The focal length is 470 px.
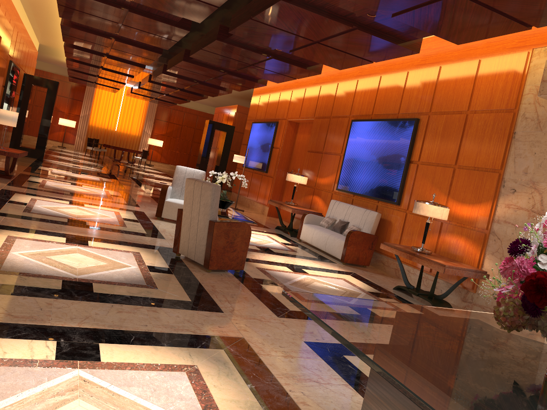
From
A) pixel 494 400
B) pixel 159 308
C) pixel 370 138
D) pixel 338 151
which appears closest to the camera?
pixel 494 400

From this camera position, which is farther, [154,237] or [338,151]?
[338,151]

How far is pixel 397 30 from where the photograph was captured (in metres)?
6.15

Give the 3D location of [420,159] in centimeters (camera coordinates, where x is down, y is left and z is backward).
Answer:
(-43, -234, -757)

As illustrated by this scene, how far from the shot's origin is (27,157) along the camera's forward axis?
1465 centimetres

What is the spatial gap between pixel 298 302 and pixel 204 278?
10.2 feet

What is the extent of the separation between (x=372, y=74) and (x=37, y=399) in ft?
27.5

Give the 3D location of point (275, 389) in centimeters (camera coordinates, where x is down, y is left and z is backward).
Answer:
(119, -1, -277)

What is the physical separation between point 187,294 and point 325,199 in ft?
20.0

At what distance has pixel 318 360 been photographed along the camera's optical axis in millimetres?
3372

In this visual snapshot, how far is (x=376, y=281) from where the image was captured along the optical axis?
6841 millimetres

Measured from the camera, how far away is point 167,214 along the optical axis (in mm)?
8068

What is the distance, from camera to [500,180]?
20.0ft

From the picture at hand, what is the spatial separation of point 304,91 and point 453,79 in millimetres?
5198

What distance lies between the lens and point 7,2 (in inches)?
423

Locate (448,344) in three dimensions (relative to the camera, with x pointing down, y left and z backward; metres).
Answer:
(0.61, -0.67, -1.81)

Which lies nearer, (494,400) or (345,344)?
(494,400)

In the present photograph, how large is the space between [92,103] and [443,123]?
74.3 ft

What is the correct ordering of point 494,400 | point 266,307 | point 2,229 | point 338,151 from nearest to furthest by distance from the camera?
point 494,400
point 266,307
point 2,229
point 338,151

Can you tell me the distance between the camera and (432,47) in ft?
25.6

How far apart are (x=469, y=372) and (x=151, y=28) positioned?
8.31 meters

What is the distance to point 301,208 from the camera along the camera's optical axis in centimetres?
975

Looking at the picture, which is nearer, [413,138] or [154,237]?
[154,237]
